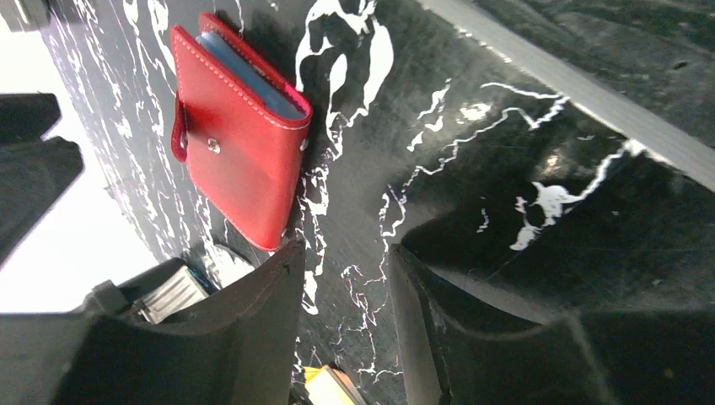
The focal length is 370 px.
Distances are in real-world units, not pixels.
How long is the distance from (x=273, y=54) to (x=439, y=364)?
13.1 cm

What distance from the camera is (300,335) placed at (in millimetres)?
298

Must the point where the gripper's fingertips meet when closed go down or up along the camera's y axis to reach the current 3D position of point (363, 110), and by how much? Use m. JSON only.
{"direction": "up", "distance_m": 0.051}

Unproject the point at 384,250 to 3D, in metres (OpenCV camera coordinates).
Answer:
(0.015, 0.019, 0.157)

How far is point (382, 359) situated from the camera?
210 millimetres

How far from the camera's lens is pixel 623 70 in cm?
8.1

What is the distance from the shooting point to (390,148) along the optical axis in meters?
0.125

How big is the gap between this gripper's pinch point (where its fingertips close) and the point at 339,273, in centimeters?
5.1

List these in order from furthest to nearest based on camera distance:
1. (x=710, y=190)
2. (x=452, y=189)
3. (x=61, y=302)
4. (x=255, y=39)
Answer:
(x=61, y=302) > (x=255, y=39) > (x=452, y=189) > (x=710, y=190)

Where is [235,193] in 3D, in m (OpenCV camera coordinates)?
(-0.062, -0.007, 0.196)

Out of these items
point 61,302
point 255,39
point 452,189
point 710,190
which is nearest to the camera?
point 710,190

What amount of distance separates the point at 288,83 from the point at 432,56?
0.225 feet

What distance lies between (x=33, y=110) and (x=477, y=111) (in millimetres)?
182

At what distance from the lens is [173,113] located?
0.263 metres

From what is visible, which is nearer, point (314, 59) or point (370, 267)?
point (314, 59)

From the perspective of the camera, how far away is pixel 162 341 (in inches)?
1.66

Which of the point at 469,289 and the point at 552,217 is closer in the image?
the point at 552,217

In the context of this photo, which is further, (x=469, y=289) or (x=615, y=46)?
(x=469, y=289)

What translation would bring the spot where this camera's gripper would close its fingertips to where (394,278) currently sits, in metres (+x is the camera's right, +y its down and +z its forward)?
(0.017, 0.007, -0.022)

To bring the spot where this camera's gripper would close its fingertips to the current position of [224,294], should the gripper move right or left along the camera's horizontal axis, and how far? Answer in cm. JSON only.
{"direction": "left", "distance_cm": 2.9}

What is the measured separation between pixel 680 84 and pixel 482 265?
0.226 feet

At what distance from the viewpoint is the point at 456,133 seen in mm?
104

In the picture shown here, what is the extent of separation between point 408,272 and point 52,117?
17.2 centimetres

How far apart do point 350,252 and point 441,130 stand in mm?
88

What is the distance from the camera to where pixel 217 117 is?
163 mm

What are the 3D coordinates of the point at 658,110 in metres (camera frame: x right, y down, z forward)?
(0.069, -0.021, 0.080)

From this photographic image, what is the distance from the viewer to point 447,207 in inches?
4.72
